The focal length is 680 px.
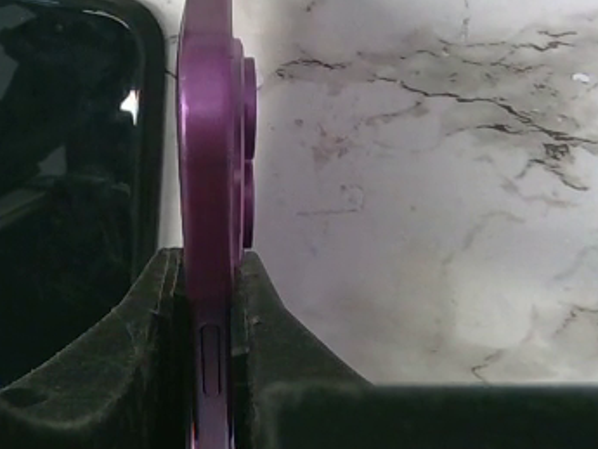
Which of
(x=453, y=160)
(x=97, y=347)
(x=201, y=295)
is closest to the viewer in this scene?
(x=97, y=347)

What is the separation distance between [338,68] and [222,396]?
93 mm

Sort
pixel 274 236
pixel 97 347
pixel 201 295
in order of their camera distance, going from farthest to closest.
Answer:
pixel 274 236
pixel 201 295
pixel 97 347

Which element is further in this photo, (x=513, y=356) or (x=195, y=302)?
(x=513, y=356)

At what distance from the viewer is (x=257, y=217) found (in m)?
0.200

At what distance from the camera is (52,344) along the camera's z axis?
232 millimetres

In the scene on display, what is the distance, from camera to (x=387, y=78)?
0.173 meters

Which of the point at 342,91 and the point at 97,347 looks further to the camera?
the point at 342,91

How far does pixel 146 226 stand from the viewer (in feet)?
0.667

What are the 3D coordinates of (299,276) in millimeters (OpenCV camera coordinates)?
(0, 15, 203)

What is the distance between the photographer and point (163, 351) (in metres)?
0.092

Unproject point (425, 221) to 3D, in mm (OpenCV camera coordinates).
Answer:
(33, -1, 185)

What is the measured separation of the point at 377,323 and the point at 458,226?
0.039m

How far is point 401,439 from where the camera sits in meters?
0.033

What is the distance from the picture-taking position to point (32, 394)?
0.072 m

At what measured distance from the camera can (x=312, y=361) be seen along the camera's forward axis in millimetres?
86

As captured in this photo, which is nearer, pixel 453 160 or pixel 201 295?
pixel 201 295

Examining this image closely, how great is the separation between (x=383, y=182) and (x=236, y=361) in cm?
10.5

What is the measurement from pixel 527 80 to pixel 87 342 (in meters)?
0.121

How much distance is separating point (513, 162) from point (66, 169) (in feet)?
0.416

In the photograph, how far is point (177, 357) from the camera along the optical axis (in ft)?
0.341

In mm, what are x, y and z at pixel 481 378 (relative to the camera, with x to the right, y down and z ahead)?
(51, 43, 198)

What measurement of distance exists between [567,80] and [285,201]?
79mm
